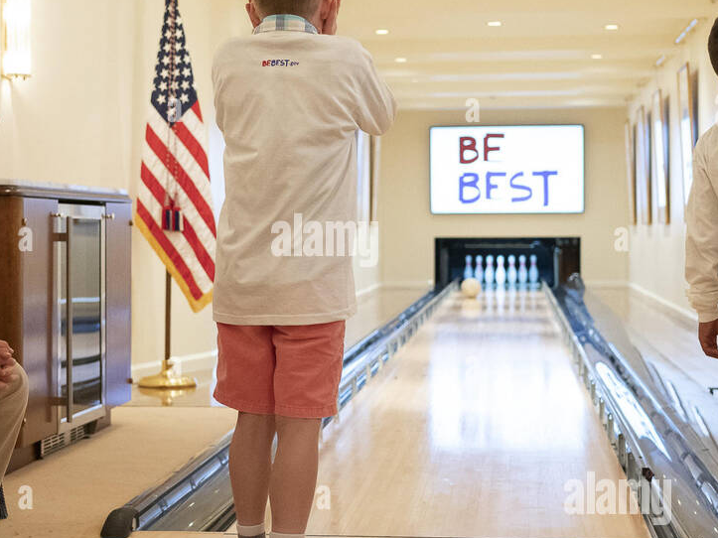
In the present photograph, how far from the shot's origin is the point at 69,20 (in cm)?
628

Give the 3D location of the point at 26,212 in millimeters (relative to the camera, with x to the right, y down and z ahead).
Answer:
(-1137, -192, 4035)

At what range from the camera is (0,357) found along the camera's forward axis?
2544mm

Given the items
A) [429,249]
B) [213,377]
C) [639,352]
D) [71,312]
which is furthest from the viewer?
[429,249]

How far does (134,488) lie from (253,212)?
166 cm

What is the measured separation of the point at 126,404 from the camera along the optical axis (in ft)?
18.1

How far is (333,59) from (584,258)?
18.4 metres

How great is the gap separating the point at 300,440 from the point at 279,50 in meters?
0.77

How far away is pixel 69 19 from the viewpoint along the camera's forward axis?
6276 millimetres

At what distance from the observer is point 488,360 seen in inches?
313

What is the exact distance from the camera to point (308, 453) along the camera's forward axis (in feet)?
7.74

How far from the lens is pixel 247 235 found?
234 centimetres

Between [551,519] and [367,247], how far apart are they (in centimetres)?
1445

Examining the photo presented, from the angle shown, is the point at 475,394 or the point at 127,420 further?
the point at 475,394

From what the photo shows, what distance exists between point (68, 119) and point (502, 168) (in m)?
14.8

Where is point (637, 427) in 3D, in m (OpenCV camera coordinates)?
(1.10, 0.63, 4.71)

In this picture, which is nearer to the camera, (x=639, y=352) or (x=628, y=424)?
(x=628, y=424)

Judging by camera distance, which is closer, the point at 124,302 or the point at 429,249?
the point at 124,302

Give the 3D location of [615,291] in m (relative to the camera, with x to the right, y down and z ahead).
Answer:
(3.95, 0.35, 18.46)

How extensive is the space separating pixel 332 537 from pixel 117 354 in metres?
2.18

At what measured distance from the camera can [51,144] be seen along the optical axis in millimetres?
6080

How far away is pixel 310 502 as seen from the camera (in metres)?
2.36

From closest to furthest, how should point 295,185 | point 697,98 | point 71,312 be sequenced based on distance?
point 295,185
point 71,312
point 697,98
